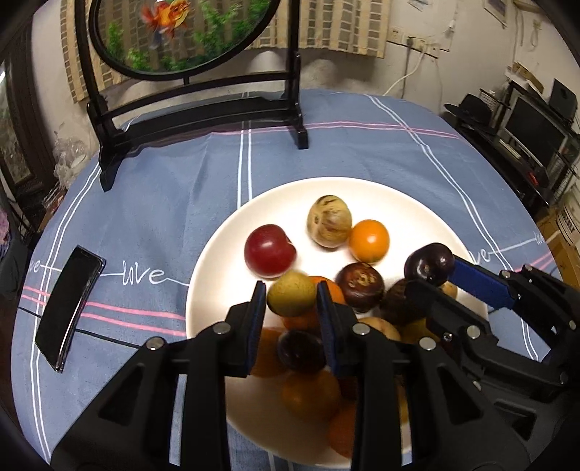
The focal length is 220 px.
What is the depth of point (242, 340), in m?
0.07
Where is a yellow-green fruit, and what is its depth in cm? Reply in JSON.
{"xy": [292, 294], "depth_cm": 10.9}
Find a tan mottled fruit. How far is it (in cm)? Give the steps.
Pixel: (329, 221)
Edge pixels: (326, 248), (332, 195)
Span in the image = sqrt((332 - 326)**2 + (248 - 195)**2) = 53 px
True span ~ 4.6 cm
Depth = focal length * true span / span in the image = 220 * 4.6 / 53 = 19.1 cm
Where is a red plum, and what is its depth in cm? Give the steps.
Pixel: (268, 251)
Edge pixels: (247, 266), (288, 238)
Span in the image = sqrt((288 - 247)**2 + (266 - 238)**2) = 50 px
True span ~ 3.8 cm
Depth = focal length * true span / span in the image = 220 * 3.8 / 50 = 16.7 cm
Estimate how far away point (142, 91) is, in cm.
70.9
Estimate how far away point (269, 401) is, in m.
0.12
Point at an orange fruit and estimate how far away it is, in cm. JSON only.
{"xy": [369, 241], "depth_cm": 17.5}
